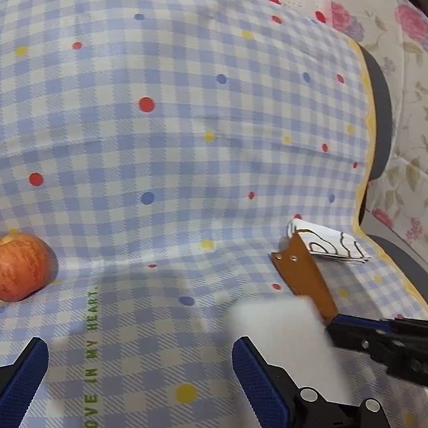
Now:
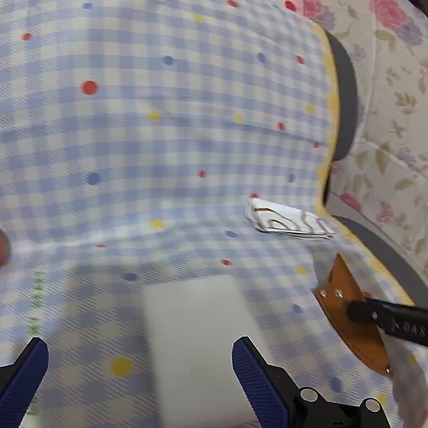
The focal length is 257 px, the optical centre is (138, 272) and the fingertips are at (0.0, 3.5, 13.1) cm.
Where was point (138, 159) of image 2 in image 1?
[192, 180]
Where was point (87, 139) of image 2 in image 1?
[143, 158]
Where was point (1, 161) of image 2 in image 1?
[51, 176]
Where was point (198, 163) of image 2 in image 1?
[248, 185]
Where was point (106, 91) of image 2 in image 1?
[163, 109]
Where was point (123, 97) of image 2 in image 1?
[179, 116]
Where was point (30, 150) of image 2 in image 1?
[83, 166]
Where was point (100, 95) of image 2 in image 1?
[156, 113]
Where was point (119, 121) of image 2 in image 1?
[176, 141]
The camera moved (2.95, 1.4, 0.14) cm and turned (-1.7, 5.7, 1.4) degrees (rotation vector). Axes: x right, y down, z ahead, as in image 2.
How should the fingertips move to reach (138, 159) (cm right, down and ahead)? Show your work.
Same point in image 1: (192, 180)
Lens distortion: too large to triangulate
Depth ≈ 25.7 cm
Right of the camera ≈ 0.0 cm
Down from the camera ≈ -12.1 cm
Offset = (right, down, depth) - fingertips = (0.0, -12.1, 25.7) - (0.0, 3.5, 13.1) = (0.0, -15.6, 12.6) cm
Between the fingers? no
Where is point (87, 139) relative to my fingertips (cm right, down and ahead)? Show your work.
Same point in image 1: (143, 158)
Lens distortion: too large to triangulate
Depth ≈ 22.7 cm
Right of the camera ≈ -5.0 cm
Down from the camera ≈ -13.1 cm
Offset = (right, down, depth) - fingertips = (-5.0, -13.1, 22.7) - (0.0, 3.5, 13.1) = (-5.0, -16.6, 9.6) cm
Between the fingers? no
